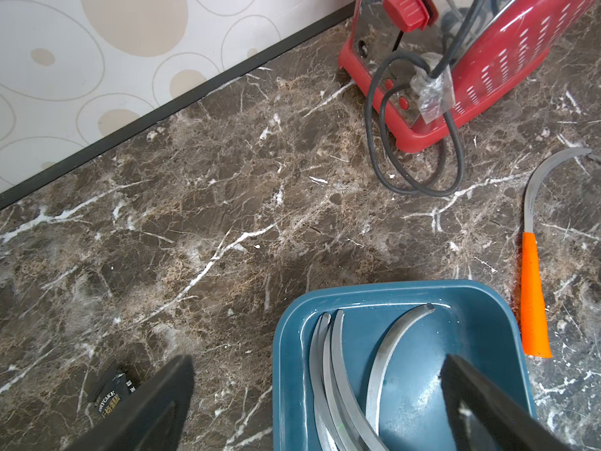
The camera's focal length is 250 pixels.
Range to the point at (381, 162), in inches? Round it. Answer: 14
Find the distance between the point at (586, 64) and the camera. Use inches. Round it. Answer: 14
What's the z-distance of the point at (354, 410) from the camera, in inches? Round it. Answer: 10
What's the 3D distance the point at (151, 315) to the point at (367, 264), in inches? Round it. Answer: 11
How far away from the viewer does the point at (550, 331) sit, in inches? Round it. Answer: 12
Can you tell how far the point at (151, 315) is from the camera, in inches? Round it. Answer: 13
From the camera's point of view, is the point at (367, 264) more than 20 inches away? Write 1 for yes and 0 for no. Answer: 0
How much is the distance from the point at (354, 410) to the point at (586, 64), in inches? Round it. Answer: 23
